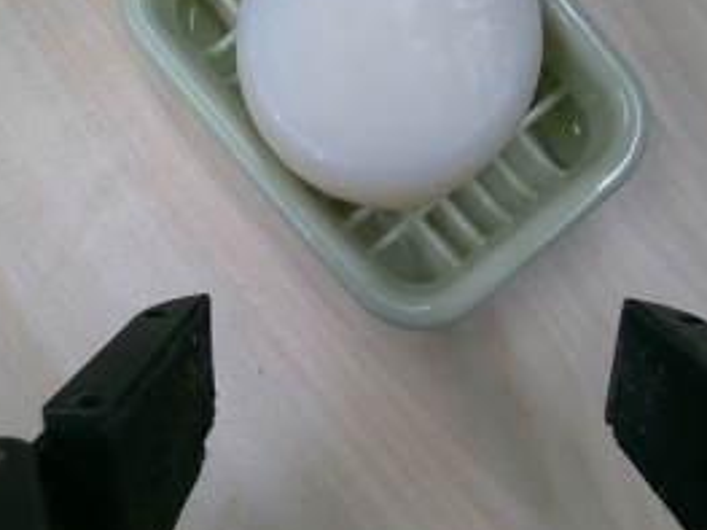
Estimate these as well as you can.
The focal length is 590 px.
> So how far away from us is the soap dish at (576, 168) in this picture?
0.146 meters
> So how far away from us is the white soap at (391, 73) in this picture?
0.119 meters
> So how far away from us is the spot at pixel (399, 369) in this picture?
0.174 meters
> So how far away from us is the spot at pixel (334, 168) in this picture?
0.125 meters
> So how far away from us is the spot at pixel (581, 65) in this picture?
0.141 meters
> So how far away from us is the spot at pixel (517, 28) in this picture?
0.119 meters
